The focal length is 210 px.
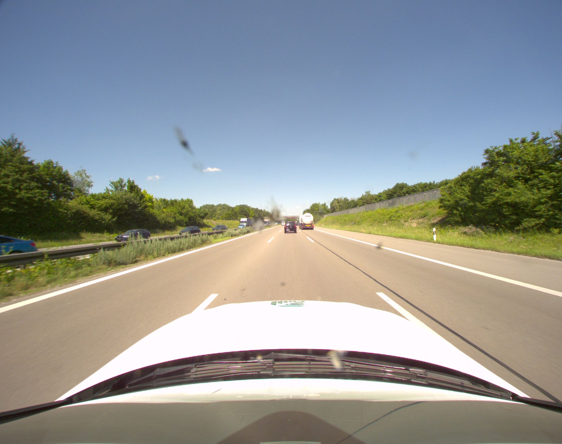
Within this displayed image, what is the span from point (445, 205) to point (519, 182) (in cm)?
646

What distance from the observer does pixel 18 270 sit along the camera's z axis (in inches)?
226

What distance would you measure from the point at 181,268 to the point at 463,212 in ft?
68.1

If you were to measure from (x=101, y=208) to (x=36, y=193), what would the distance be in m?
10.6

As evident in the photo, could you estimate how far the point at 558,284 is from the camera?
192 inches

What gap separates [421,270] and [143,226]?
49.2m

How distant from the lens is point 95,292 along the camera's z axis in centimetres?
480

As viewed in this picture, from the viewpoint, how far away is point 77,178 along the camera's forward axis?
39217mm

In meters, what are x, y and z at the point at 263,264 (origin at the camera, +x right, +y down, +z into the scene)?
(-0.78, 1.58, 7.74)

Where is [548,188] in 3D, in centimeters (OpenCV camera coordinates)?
(1463, -174, 1168)

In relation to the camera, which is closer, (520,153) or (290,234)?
(520,153)

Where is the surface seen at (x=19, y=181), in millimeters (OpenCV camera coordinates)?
(-29460, -4270, 23340)

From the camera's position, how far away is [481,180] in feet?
50.5

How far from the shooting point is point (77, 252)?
726 cm

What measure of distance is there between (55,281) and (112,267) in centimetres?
167

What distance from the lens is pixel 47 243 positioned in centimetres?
915

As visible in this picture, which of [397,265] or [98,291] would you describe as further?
[397,265]

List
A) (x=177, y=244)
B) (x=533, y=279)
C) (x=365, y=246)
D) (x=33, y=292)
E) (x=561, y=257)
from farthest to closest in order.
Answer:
1. (x=365, y=246)
2. (x=177, y=244)
3. (x=561, y=257)
4. (x=533, y=279)
5. (x=33, y=292)

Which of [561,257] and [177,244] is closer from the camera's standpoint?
[561,257]

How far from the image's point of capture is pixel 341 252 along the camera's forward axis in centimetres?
1056

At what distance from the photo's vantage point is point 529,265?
7.10 m

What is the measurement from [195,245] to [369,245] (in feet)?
38.0

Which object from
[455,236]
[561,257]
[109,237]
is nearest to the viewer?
[561,257]
